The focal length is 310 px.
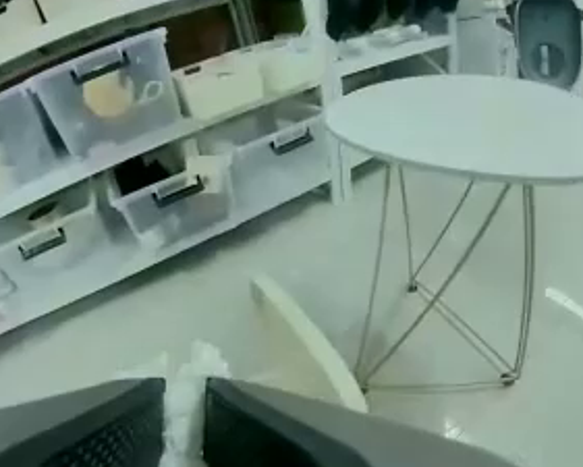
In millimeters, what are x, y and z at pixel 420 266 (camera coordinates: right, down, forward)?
(439, 111, 1088)

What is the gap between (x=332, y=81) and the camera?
48.08 inches

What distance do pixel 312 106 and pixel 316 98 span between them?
0.043m

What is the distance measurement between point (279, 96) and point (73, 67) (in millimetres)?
687

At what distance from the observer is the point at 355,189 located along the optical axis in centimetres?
158.6

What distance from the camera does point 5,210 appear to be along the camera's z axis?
690 millimetres

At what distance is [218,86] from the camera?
2.815 ft

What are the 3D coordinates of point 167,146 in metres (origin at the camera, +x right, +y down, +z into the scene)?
(-0.484, -0.355, 1.146)

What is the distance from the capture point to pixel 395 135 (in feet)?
1.388

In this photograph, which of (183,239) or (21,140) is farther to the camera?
(183,239)

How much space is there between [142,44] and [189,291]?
0.877 meters

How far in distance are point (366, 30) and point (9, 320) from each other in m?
1.866

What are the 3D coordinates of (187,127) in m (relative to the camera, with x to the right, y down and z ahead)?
(-0.327, -0.353, 0.950)

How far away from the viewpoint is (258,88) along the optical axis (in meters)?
0.938

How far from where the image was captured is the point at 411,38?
150.9cm

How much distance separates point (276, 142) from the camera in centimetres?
107.6

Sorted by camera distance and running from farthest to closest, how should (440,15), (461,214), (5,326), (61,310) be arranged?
(440,15), (461,214), (61,310), (5,326)

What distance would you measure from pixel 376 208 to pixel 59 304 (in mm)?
1390

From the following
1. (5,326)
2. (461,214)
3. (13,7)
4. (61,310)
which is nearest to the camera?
(13,7)

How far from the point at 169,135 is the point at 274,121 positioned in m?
0.439

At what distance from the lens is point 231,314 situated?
3.449 ft

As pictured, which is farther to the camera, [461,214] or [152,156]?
[461,214]

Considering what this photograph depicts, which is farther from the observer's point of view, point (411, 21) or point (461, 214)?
point (411, 21)
